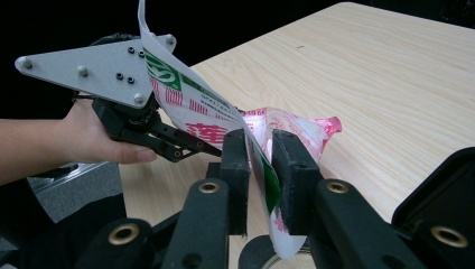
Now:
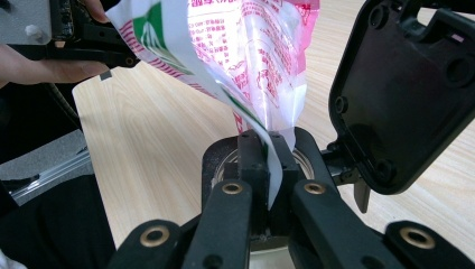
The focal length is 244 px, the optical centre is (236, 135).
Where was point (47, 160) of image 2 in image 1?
hidden
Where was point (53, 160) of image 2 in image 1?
hidden
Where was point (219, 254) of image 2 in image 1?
on the gripper
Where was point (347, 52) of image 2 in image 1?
[428, 185]
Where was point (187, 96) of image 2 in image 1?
hidden
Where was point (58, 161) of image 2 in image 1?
hidden
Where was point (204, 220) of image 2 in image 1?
on the gripper
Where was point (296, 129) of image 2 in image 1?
hidden
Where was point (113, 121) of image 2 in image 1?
hidden
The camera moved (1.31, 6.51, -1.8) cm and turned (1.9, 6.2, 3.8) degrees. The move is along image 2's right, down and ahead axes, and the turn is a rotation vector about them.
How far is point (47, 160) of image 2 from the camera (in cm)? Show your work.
Same point in image 1: hidden, so can't triangulate
Depth ~ 132.2 cm
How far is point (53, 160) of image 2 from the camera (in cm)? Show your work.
Same point in image 1: hidden, so can't triangulate
Depth ~ 131.4 cm
